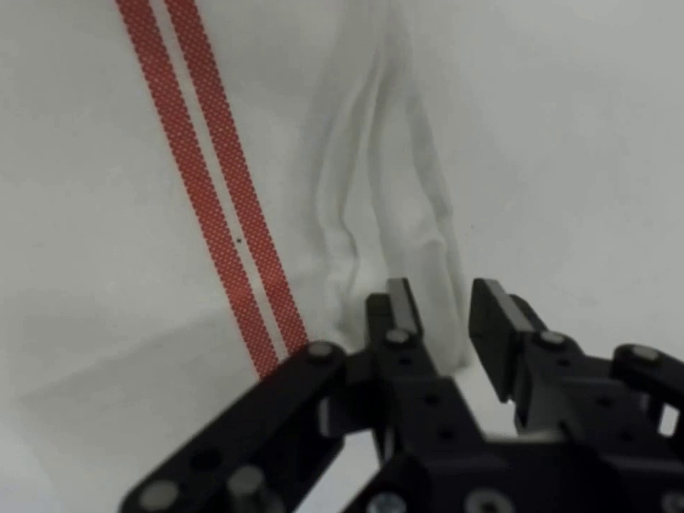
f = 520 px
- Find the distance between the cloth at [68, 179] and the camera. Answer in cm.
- Approx. 18.5cm
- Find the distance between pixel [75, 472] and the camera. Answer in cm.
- Approx. 21.7cm
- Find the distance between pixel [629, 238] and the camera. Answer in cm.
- Approx. 29.9cm
